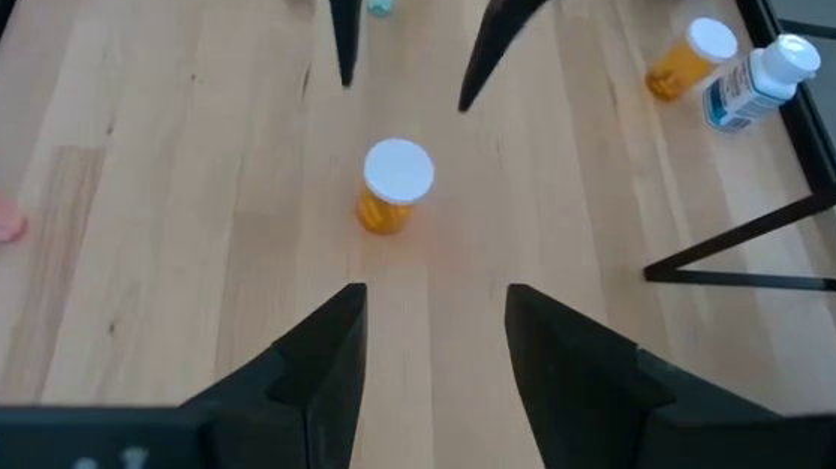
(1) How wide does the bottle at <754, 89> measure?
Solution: 51 millimeters.
